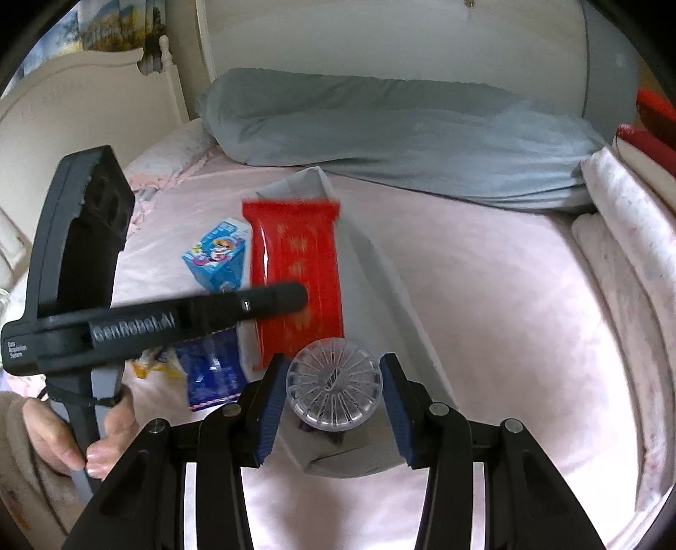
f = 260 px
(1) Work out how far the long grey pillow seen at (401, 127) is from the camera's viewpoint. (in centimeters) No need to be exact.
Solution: approximately 43 cm
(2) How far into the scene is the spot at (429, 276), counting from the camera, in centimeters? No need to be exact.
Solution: approximately 34 cm
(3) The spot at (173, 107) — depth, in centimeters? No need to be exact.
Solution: approximately 79 cm
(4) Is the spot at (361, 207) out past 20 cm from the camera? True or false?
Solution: true
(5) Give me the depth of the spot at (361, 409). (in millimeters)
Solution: approximately 110 mm
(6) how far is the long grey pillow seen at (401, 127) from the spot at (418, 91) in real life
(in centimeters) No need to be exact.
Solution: approximately 22 cm
